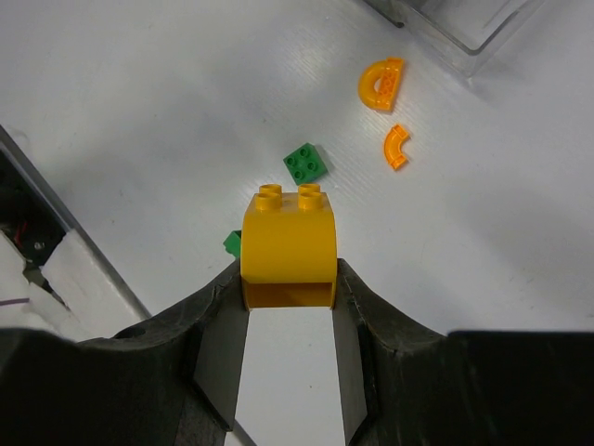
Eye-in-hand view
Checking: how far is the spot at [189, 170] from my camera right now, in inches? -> It's about 17.1 inches away.
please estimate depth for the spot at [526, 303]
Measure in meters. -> Somewhere near 0.314 meters.
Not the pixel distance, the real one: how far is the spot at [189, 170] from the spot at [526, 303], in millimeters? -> The distance is about 376 millimeters.
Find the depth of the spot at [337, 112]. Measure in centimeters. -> Estimated at 36.9 centimeters.
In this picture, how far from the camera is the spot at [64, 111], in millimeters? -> Maybe 508 millimeters.
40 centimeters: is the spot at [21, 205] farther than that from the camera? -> Yes
